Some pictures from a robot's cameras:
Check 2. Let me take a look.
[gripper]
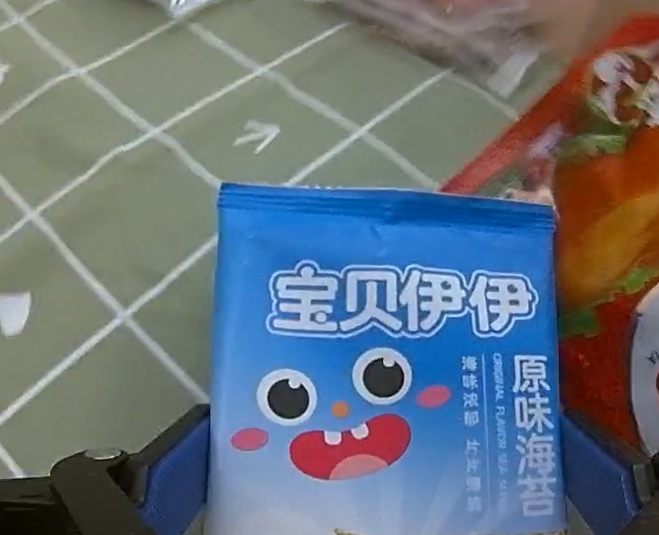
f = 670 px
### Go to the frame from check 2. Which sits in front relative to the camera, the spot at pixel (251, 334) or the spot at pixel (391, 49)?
spot at pixel (251, 334)

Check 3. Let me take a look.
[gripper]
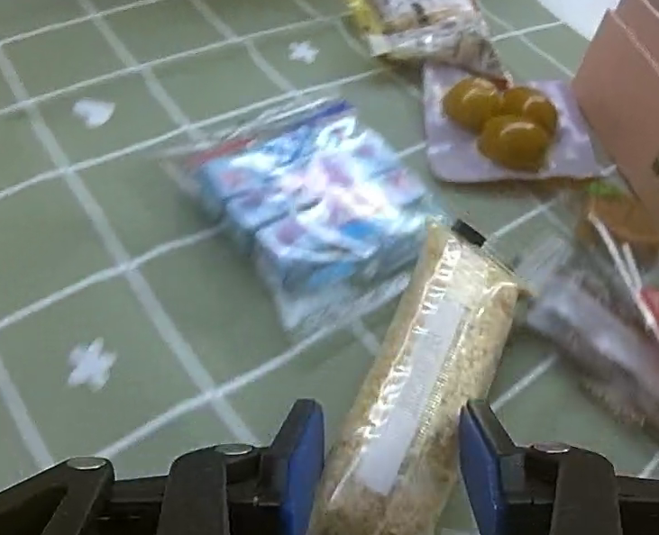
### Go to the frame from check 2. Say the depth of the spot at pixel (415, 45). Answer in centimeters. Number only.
25.6

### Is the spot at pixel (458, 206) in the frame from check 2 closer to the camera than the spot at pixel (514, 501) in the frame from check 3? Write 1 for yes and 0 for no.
0

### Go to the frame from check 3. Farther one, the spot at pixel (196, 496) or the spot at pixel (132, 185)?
spot at pixel (132, 185)

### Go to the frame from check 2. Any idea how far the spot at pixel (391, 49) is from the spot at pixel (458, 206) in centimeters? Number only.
11.8

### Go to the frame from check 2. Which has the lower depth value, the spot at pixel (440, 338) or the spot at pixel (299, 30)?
spot at pixel (440, 338)

